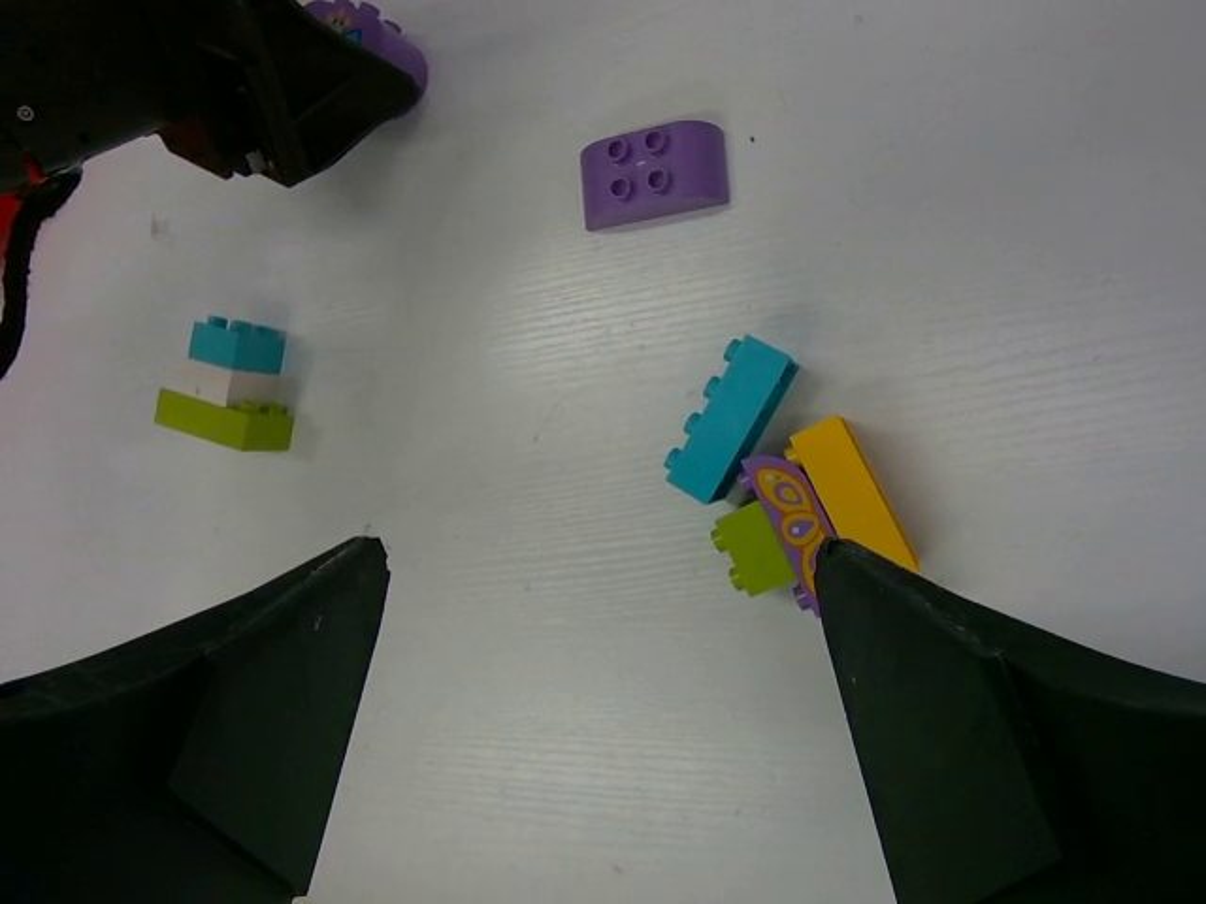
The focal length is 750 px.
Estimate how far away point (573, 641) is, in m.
0.332
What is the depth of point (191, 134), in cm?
28.9
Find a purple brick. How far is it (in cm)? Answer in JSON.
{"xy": [664, 170], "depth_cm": 29.3}
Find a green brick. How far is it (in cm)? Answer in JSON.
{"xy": [249, 428], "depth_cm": 36.5}
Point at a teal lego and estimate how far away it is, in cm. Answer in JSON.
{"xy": [743, 396], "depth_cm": 27.4}
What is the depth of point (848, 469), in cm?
25.9
